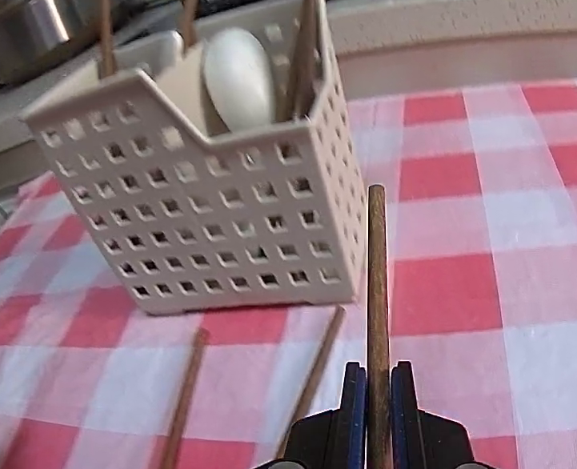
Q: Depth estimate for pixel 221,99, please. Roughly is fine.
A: 250 millimeters
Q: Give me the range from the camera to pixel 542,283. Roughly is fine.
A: 231 millimeters
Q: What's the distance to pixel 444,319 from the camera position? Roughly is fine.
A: 234 millimeters
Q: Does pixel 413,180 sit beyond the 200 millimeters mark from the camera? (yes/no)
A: Yes
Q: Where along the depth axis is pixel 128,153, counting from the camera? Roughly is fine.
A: 225 millimeters
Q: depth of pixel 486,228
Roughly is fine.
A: 276 millimeters
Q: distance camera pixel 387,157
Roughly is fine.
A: 376 millimeters
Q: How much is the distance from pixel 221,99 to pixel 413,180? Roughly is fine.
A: 155 millimeters
